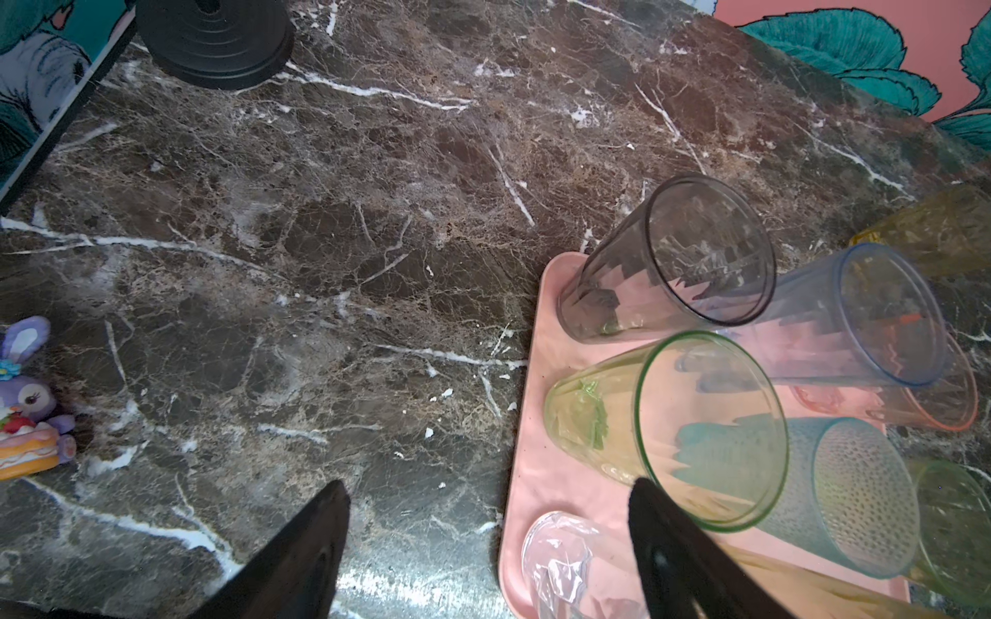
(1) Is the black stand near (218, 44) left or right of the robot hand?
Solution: Left
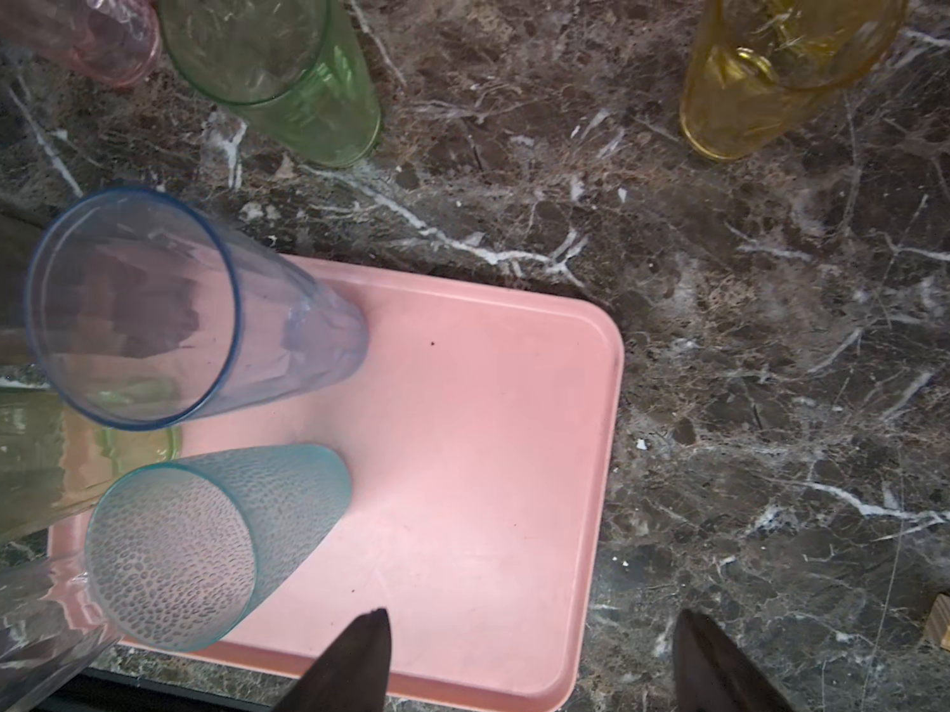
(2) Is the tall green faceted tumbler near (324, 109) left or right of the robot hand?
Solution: Left
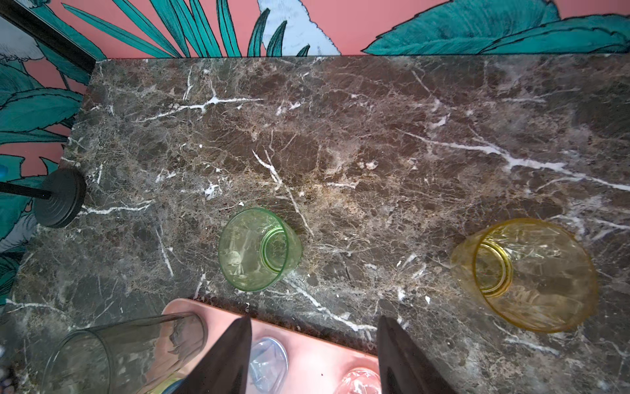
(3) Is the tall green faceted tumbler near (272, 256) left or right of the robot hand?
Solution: Left
